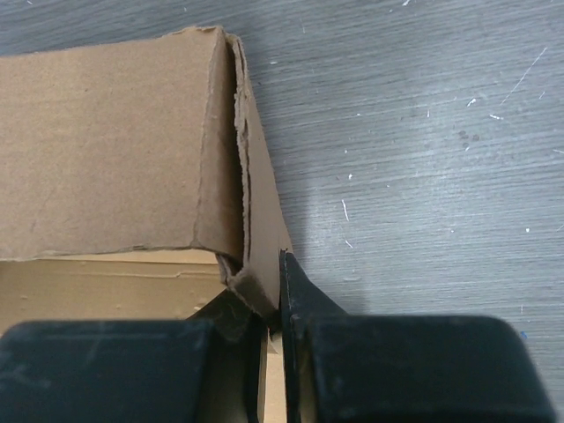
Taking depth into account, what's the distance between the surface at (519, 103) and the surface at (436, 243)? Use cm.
roughly 10 cm
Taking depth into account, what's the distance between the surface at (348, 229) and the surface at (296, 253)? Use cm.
roughly 4 cm
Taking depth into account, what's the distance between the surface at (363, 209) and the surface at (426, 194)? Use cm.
roughly 4 cm
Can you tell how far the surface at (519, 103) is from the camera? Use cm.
About 21 cm from the camera.
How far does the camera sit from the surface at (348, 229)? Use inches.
Roughly 10 in.
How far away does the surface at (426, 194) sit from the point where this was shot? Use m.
It's roughly 0.24 m from the lens.
